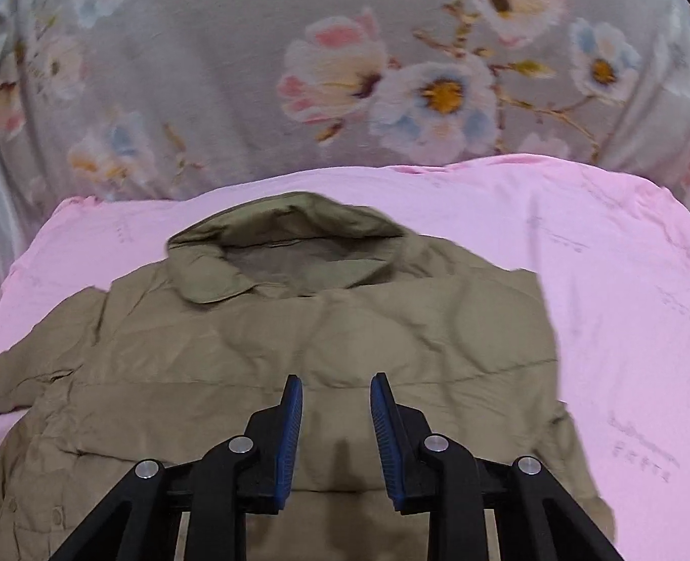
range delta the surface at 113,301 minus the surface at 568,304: 59 millimeters
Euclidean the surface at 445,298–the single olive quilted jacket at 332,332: 92 millimeters
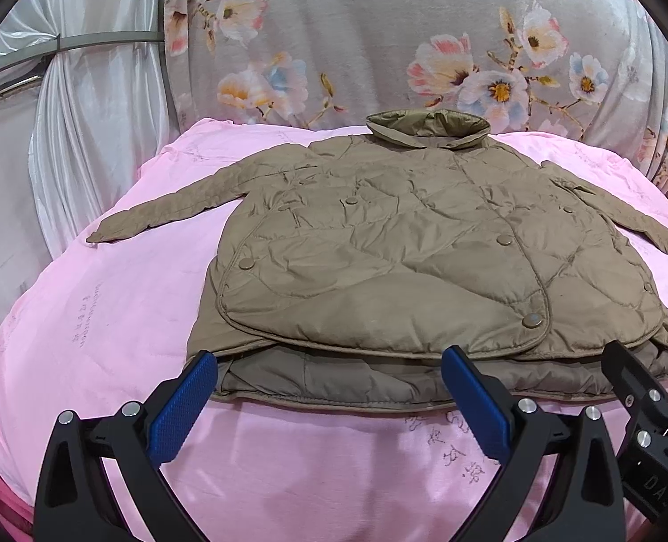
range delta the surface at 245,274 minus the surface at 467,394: 116 millimeters
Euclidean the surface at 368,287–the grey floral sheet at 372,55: 651 millimeters
